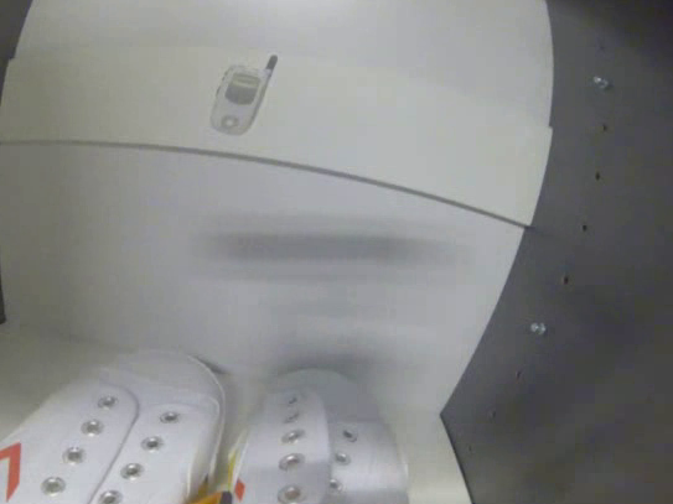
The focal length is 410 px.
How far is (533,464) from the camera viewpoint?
14.0cm

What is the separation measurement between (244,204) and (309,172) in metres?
0.04

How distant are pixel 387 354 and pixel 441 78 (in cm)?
20.6

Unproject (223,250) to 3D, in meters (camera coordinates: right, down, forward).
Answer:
(-0.067, -0.002, 0.239)

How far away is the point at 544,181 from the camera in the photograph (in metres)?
0.22

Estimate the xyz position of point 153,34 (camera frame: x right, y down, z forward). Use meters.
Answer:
(-0.098, -0.163, 0.199)

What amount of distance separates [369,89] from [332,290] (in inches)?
5.56

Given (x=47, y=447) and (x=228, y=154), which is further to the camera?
(x=228, y=154)

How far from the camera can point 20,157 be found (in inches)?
8.21

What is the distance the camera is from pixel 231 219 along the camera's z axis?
234 mm

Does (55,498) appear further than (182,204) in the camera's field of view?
No

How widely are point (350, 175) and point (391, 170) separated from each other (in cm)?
2.4

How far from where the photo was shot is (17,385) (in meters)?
0.18

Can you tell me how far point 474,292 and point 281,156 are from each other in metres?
0.15

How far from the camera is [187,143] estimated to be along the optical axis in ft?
0.72

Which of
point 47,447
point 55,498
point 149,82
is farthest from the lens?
point 149,82

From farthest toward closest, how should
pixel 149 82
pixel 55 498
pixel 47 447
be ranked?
1. pixel 149 82
2. pixel 47 447
3. pixel 55 498

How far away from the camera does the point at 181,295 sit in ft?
0.80

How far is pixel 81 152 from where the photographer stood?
0.21 meters

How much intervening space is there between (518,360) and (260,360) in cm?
16.5

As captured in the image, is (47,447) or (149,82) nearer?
(47,447)

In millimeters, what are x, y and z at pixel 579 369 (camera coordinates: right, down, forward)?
(106, 48, 143)

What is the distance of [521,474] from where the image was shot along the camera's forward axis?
0.14m
